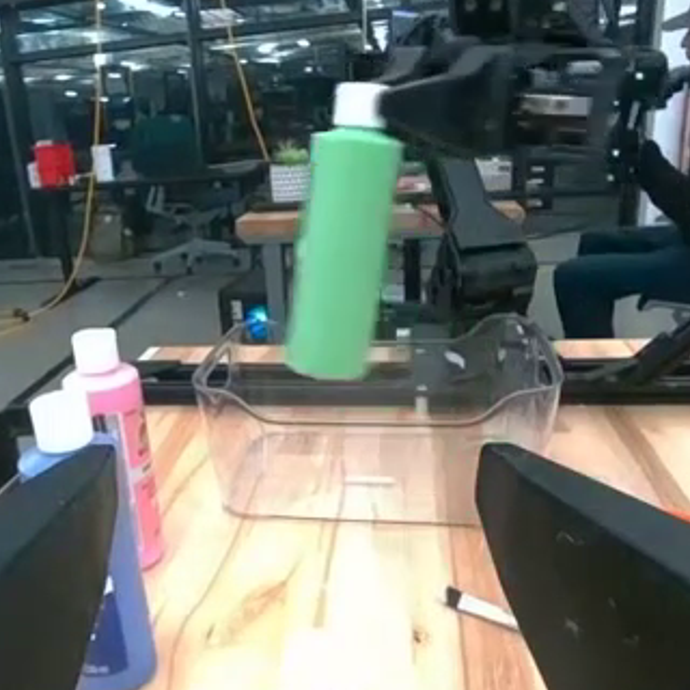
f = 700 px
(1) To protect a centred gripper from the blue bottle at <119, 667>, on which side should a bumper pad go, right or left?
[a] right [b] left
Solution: [b] left
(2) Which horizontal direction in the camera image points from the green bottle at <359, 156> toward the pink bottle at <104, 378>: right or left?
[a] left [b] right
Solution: [a] left
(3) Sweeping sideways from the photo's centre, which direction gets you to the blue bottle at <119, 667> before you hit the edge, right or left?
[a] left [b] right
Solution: [a] left
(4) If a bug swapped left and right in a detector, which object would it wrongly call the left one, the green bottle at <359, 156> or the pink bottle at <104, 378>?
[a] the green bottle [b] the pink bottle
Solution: [a] the green bottle
